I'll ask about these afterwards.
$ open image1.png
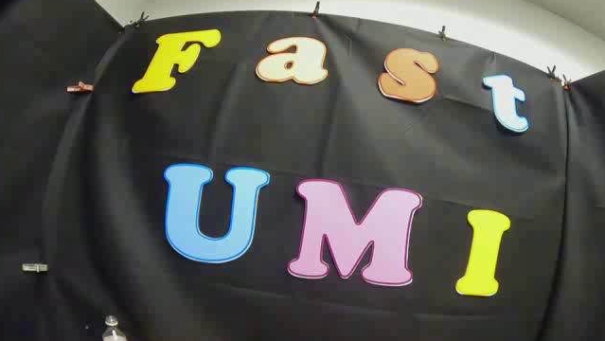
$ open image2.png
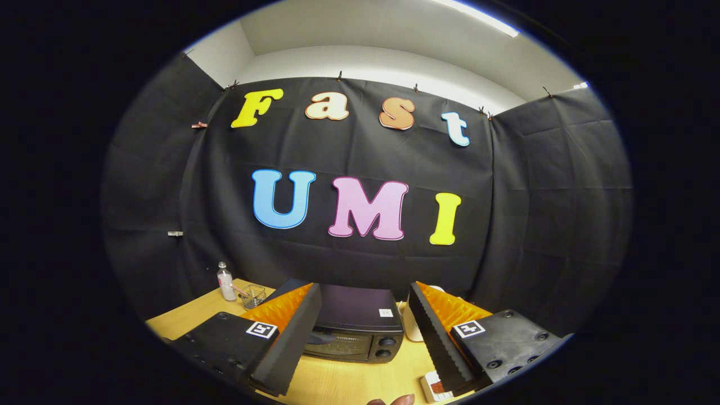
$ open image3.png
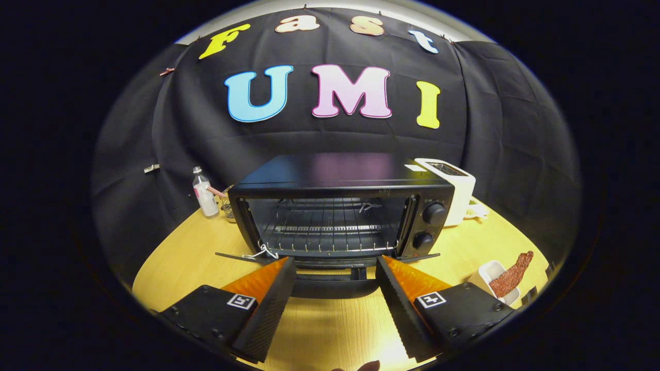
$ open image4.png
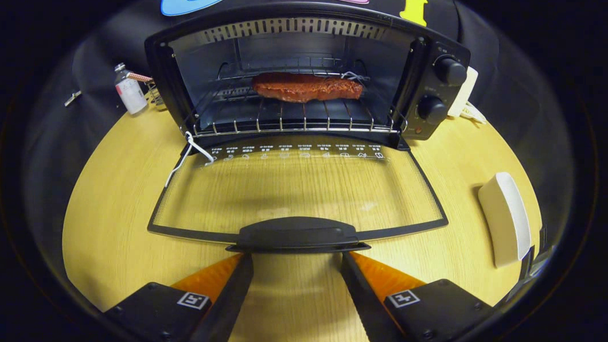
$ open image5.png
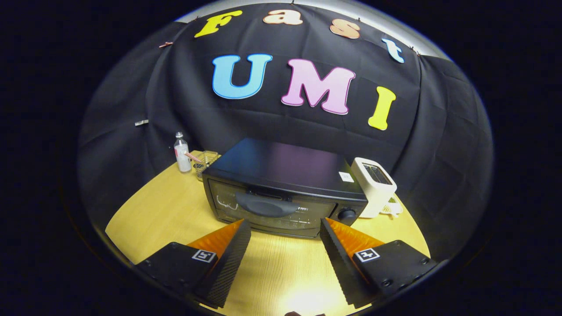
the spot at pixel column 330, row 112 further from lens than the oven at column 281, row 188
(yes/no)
Yes.
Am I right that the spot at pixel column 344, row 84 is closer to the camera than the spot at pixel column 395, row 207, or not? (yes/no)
No.
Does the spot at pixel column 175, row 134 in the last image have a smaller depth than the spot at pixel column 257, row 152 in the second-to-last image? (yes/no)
No.
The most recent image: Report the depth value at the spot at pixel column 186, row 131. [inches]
27.4 in.
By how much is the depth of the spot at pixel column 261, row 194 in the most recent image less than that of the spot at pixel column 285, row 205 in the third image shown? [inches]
6.2 in.
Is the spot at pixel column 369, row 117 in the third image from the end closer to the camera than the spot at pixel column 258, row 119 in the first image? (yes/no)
Yes.
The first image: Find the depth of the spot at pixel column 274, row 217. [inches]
33.8 in.
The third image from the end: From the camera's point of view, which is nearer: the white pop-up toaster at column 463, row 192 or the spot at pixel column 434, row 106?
The white pop-up toaster at column 463, row 192.
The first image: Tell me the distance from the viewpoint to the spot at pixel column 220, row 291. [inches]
31.6 in.
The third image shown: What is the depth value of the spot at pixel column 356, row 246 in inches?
11.9 in.
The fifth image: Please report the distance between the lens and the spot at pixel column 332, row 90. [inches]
24.5 in.
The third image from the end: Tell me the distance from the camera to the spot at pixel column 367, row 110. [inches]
26.0 in.
